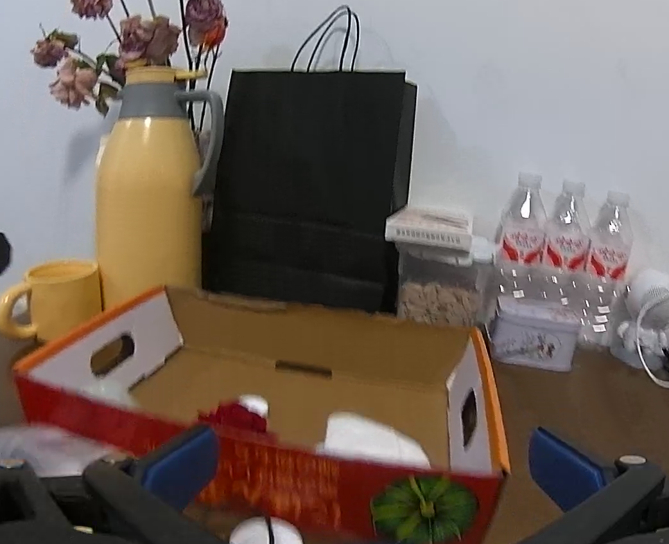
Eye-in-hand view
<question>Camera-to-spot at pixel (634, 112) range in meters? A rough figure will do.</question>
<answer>0.54 metres.</answer>
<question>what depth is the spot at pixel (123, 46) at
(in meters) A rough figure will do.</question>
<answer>0.53 metres.</answer>
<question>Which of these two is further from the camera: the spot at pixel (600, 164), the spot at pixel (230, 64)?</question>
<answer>The spot at pixel (230, 64).</answer>
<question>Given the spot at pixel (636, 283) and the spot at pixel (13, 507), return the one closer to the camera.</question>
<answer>The spot at pixel (13, 507).</answer>
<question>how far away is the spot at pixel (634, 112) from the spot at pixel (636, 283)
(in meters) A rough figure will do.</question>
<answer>0.24 metres.</answer>
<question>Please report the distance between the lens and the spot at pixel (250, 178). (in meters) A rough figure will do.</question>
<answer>0.63 metres.</answer>
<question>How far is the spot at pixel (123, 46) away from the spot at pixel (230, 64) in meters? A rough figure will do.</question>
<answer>0.22 metres.</answer>
